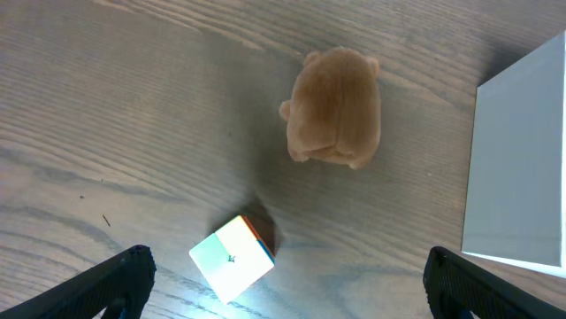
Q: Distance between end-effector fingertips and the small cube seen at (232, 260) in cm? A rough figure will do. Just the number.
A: 14
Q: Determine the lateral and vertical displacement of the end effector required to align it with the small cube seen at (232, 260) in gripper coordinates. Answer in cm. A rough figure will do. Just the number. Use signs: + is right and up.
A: [-4, -10]
